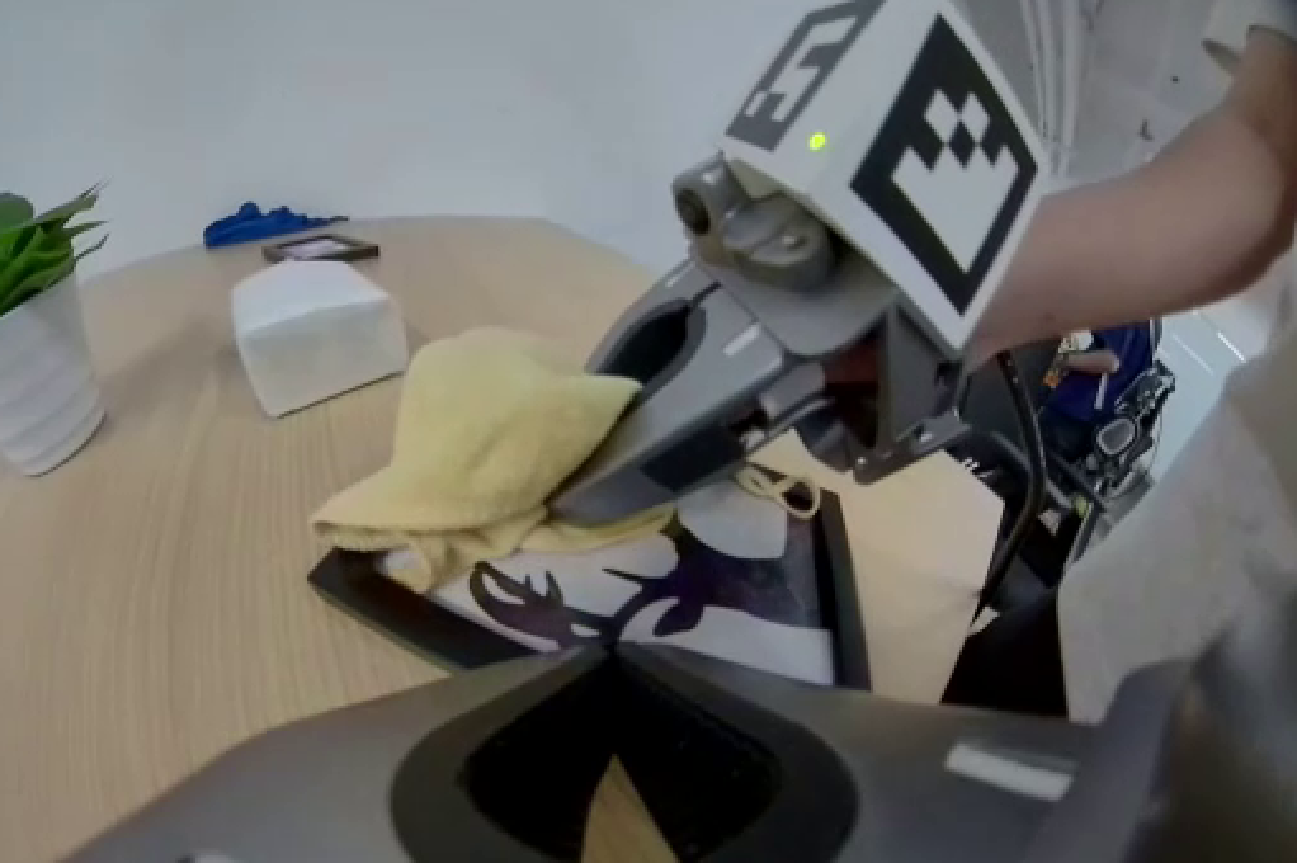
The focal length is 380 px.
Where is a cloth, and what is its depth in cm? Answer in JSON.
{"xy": [498, 420], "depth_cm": 11.2}
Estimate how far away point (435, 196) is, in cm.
68.4
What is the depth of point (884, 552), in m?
0.188
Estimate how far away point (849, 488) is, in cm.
22.7
